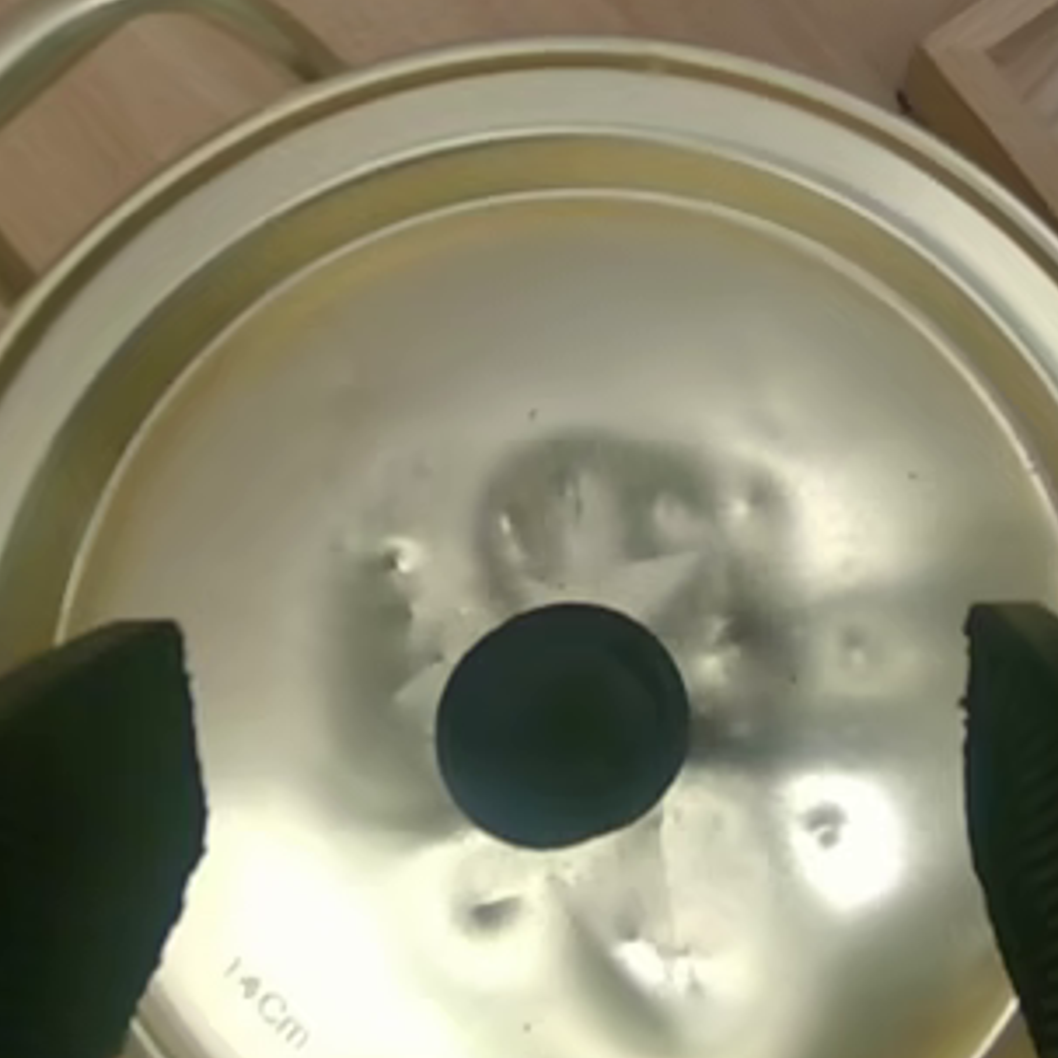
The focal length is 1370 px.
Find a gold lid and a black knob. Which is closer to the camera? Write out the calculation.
Gold lid: at (748, 424), depth ≈ 17.3 cm
Black knob: at (563, 724), depth ≈ 14.1 cm
Comparison: 14.1 < 17.3
Closer: black knob
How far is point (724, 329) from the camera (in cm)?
17.6
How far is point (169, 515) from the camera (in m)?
0.175
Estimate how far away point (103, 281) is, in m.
0.171
